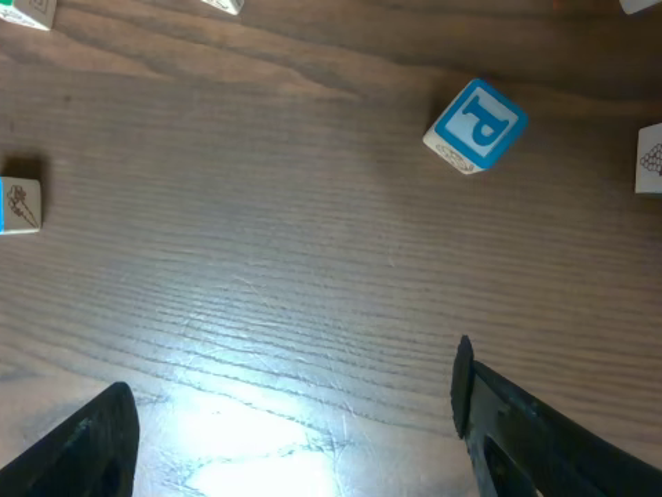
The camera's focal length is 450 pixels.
need to line up on the cube at pixel [479, 124], how much each way
8.5 centimeters to the right and 3.8 centimeters up.
